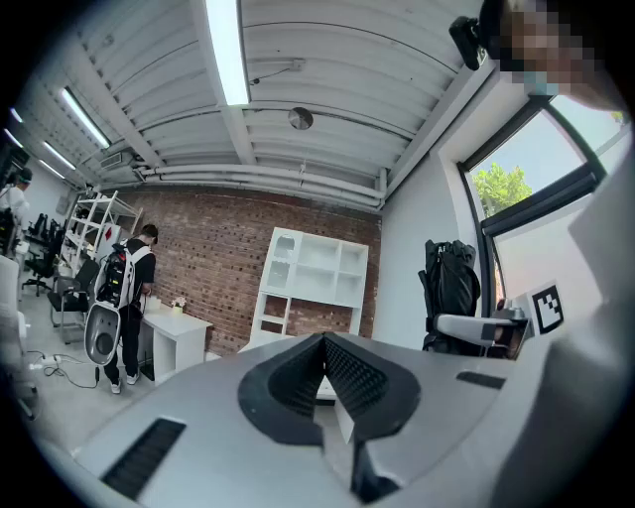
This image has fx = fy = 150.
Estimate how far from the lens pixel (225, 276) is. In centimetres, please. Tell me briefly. Maybe 158 centimeters.
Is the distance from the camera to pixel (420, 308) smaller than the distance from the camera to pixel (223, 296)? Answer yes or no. yes
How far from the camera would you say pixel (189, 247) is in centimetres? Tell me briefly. Depth: 160 centimeters.
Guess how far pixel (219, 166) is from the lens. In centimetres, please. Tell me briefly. Around 143 centimeters.
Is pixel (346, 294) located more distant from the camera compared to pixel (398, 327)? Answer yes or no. yes
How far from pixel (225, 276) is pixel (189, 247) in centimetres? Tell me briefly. Around 71 centimeters.
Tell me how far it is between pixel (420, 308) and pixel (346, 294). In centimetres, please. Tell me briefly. Approximately 76 centimeters.
